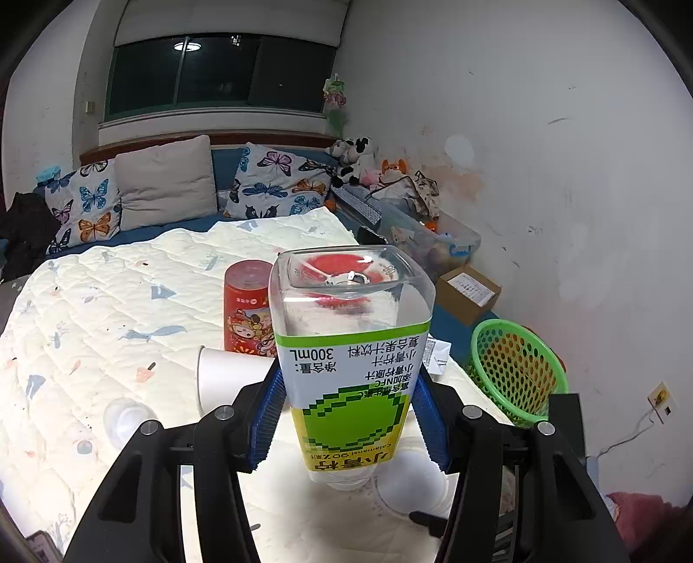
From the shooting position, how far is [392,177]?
1.376 meters

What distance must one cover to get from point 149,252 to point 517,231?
4.022 ft

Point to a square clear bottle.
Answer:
(351, 329)

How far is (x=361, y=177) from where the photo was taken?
1524 millimetres

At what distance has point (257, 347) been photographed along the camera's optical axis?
26.5 centimetres

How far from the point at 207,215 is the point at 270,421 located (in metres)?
1.543

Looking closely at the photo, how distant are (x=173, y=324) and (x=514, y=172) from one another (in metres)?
1.223

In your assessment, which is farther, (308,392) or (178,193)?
(178,193)

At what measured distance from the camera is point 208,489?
0.142ft

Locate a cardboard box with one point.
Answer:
(468, 295)

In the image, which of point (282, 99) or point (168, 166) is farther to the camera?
point (282, 99)

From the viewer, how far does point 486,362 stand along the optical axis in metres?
0.590

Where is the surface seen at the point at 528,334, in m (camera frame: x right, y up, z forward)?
(0.432, -0.093, 0.520)

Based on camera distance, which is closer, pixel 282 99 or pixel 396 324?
pixel 396 324

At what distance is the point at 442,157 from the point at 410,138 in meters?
0.282

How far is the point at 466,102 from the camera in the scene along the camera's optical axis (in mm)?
950

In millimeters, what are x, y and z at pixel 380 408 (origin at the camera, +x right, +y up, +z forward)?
(14, -46, 100)

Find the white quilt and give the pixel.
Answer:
(108, 303)

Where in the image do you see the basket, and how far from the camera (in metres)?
(516, 368), 0.553 metres

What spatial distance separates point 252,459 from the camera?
0.062m

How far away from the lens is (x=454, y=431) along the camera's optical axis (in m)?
0.069
